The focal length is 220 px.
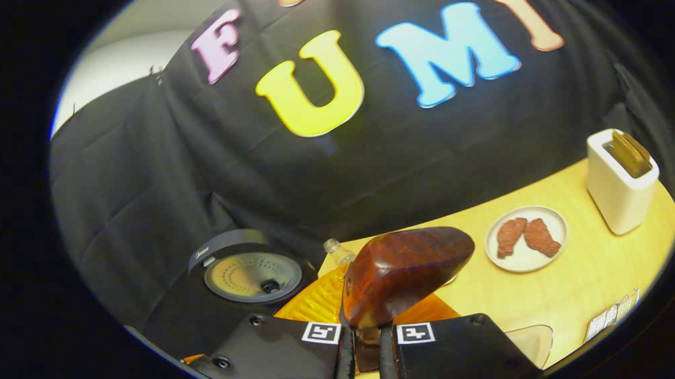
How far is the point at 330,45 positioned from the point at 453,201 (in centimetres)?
68.5

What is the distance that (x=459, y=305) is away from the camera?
344mm

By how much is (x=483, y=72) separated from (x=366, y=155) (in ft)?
1.520

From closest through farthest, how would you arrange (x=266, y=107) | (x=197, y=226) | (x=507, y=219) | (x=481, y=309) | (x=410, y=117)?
(x=481, y=309) → (x=507, y=219) → (x=410, y=117) → (x=266, y=107) → (x=197, y=226)

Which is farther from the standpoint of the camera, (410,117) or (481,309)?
(410,117)

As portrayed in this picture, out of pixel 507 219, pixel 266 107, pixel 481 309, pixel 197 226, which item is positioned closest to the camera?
pixel 481 309

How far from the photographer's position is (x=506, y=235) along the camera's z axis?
387mm

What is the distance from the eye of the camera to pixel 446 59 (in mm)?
424

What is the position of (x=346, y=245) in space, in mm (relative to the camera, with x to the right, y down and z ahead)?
(30, 255, 828)

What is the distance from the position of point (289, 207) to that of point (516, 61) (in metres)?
1.068

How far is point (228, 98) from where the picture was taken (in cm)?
74.3

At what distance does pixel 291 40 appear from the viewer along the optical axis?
1.717 feet

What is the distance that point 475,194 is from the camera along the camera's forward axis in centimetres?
59.8

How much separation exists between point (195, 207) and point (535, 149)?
1480 mm

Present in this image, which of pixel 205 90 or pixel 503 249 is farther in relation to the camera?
pixel 205 90

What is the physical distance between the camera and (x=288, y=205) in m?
0.933

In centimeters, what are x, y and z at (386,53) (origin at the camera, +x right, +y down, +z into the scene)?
(12.3, -42.4, 46.9)

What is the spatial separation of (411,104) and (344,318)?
59.5 centimetres

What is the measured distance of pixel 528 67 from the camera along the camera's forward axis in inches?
13.02

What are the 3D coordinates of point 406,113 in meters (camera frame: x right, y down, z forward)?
(0.191, -0.244, 0.545)

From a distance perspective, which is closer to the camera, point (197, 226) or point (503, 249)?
point (503, 249)

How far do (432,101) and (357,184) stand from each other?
1.260 feet

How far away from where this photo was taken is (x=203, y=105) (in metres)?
0.787
